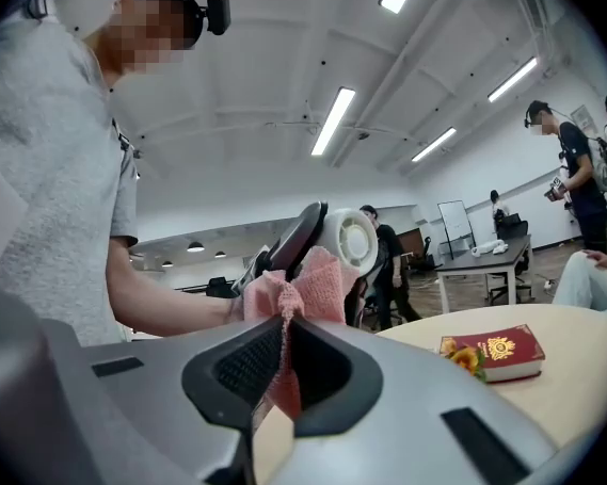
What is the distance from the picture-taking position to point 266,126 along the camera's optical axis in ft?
6.140

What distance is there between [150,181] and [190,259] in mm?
2856

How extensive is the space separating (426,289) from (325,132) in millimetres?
3550

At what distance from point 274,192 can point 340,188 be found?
1.654m

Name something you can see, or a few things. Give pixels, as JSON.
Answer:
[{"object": "pink cloth", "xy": [307, 287]}]

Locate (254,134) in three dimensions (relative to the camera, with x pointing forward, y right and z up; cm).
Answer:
(270.1, -93.7, 212.1)

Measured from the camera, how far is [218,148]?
9.106 feet

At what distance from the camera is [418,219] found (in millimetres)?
4620

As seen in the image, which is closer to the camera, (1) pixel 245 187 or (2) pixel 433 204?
(1) pixel 245 187

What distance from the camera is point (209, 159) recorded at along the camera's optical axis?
297.3cm

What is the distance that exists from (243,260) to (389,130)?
18.006 ft

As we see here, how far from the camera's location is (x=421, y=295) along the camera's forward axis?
8.887ft

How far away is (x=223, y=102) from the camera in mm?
1897

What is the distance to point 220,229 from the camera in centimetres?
315.2

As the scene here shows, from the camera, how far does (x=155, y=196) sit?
2.742 metres

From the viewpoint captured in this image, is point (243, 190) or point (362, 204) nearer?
point (243, 190)

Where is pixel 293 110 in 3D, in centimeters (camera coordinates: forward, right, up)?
(235.0, -13.3, 234.0)

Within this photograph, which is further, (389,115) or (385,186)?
(385,186)
